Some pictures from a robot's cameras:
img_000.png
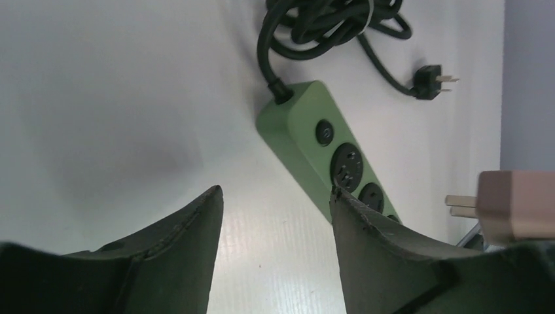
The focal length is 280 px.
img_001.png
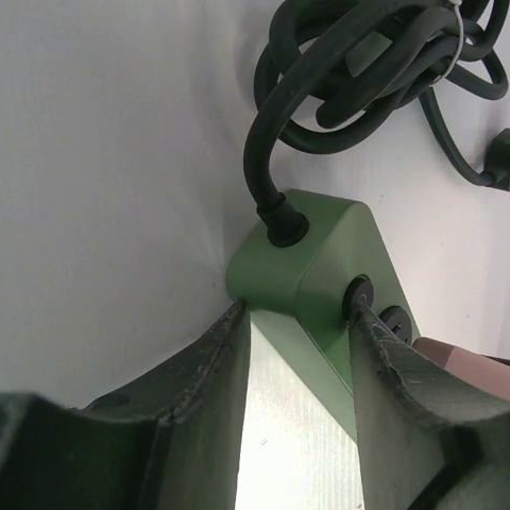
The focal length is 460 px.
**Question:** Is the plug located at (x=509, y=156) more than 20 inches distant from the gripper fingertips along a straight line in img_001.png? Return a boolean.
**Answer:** false

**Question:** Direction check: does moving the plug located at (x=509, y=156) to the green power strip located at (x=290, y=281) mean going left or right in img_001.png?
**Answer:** left

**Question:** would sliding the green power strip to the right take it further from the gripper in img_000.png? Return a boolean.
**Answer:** true

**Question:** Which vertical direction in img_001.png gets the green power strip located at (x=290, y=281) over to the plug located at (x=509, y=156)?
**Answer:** up

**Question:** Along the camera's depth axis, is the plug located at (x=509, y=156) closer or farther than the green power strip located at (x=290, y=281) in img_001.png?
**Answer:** farther

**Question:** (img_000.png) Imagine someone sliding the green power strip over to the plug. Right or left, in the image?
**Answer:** right

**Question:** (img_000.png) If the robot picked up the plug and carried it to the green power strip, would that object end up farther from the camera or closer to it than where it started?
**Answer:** closer

